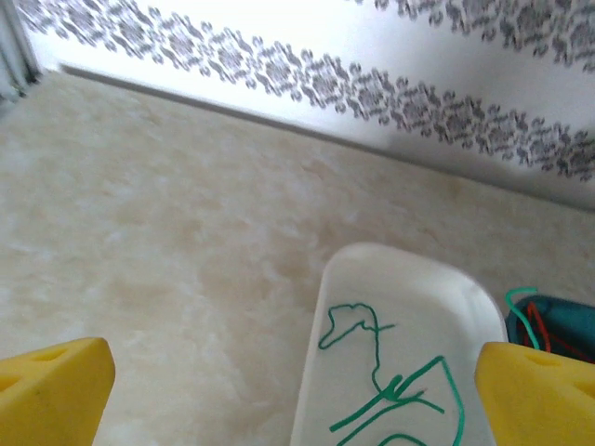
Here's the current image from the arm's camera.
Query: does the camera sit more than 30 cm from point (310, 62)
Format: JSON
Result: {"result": true}
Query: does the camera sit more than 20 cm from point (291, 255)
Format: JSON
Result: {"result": true}
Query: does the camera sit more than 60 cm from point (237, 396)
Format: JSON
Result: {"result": false}
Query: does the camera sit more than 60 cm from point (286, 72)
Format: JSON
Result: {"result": false}
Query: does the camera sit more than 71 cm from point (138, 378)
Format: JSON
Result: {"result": false}
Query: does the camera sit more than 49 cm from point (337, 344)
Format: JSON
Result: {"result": false}
